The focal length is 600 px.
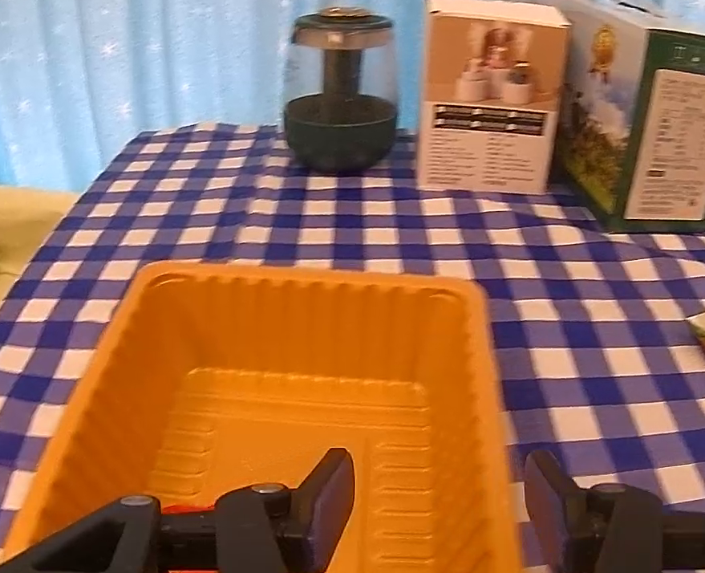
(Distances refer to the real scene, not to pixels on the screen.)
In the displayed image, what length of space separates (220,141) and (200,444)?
18.21 inches

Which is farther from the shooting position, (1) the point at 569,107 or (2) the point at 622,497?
(1) the point at 569,107

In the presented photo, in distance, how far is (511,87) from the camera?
0.533 meters

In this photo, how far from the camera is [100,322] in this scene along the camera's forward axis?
42.0 cm

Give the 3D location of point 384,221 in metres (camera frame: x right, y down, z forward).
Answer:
(0.028, -0.060, 0.543)

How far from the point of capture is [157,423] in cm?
33.3

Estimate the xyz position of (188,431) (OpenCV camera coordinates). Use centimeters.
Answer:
(-10.0, 8.4, 34.1)

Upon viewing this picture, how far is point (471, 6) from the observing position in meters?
0.524

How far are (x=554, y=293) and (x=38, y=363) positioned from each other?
1.284ft

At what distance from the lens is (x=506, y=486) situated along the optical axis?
0.236 m

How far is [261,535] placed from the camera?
3.32 inches

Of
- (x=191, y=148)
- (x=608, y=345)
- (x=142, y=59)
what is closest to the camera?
(x=608, y=345)

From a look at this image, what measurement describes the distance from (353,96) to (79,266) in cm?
32.3

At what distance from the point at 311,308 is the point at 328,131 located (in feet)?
0.941

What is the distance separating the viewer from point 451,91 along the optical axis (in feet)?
1.784

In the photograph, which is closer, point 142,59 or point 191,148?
point 191,148

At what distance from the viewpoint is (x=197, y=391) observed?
368 mm

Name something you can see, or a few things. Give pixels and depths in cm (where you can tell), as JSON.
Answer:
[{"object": "green box", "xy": [659, 113], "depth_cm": 46.0}, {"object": "dark green glass jar", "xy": [342, 98]}, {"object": "white box", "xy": [495, 94], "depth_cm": 53.9}, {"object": "orange plastic tray", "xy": [297, 322], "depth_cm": 36.7}]
